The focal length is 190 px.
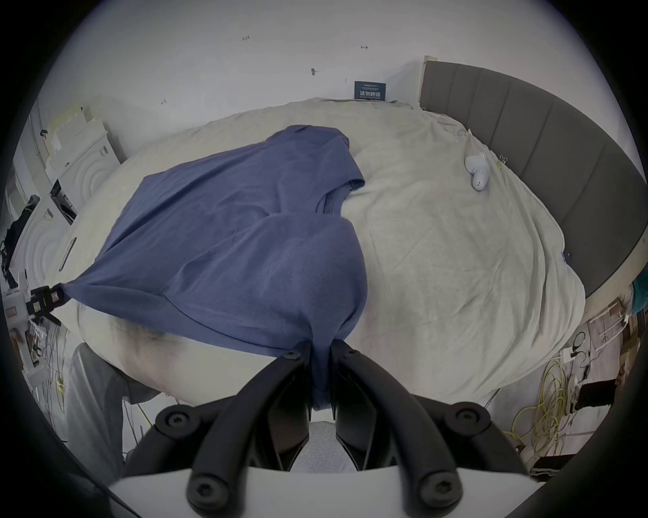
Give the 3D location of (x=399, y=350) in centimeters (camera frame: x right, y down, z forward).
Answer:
(7.6, 9.2, 17.1)

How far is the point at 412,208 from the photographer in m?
0.271

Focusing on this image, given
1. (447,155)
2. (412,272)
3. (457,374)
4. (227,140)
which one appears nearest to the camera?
(457,374)

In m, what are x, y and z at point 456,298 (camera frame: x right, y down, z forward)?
(0.159, 0.047, 0.194)

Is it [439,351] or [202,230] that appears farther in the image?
[202,230]

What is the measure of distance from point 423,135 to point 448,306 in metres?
0.481

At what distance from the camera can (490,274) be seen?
0.203 m

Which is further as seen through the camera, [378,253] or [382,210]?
[382,210]

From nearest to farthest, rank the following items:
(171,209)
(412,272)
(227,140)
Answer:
(412,272)
(171,209)
(227,140)

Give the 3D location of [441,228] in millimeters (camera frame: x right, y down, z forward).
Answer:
(175, -47, 250)

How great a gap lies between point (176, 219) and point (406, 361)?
1.342 feet

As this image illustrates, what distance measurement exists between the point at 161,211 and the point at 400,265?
44.9cm

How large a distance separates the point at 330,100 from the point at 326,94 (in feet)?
0.418

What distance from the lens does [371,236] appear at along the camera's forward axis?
24.7cm

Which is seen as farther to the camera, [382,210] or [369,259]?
[382,210]

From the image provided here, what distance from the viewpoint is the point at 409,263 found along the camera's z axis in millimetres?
223

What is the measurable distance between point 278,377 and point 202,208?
32.3cm

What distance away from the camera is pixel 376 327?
0.609 feet

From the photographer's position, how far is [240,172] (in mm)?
326

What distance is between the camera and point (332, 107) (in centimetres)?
62.0

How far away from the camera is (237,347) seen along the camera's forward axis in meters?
0.158

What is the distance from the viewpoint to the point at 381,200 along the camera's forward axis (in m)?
0.281

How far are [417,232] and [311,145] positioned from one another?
273 millimetres
